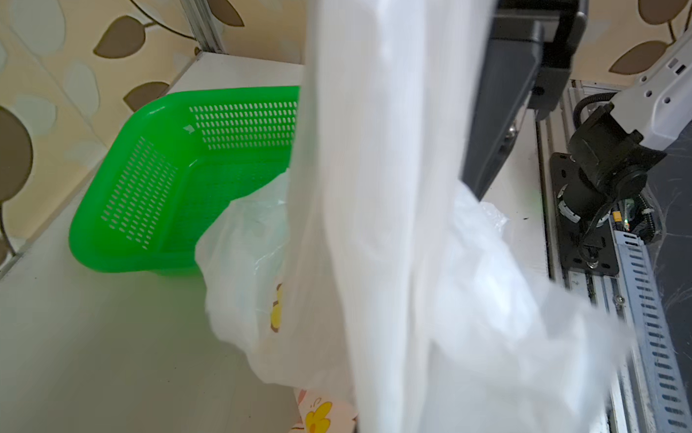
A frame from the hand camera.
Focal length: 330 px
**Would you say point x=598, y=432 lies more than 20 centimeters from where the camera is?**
yes

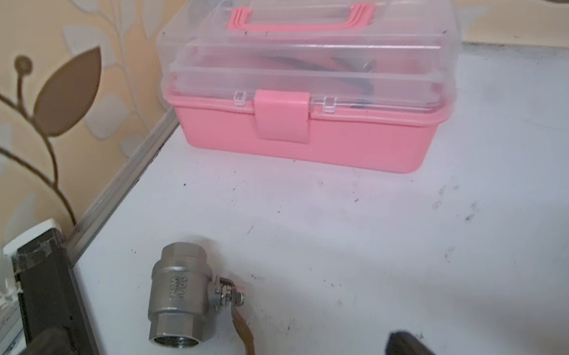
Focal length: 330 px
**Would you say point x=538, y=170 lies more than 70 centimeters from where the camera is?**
no

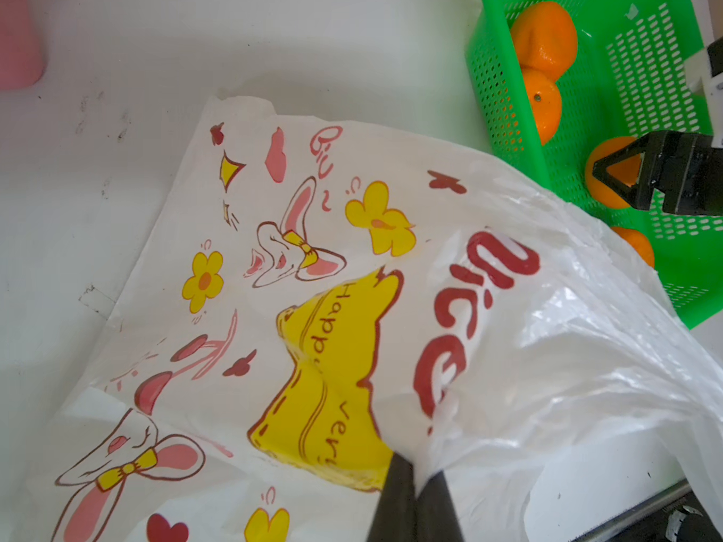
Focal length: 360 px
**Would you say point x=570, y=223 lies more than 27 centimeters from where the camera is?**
no

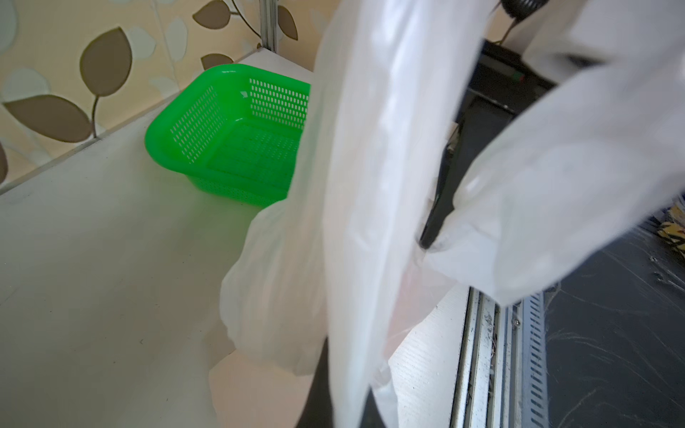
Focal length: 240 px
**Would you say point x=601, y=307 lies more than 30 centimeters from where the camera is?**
yes

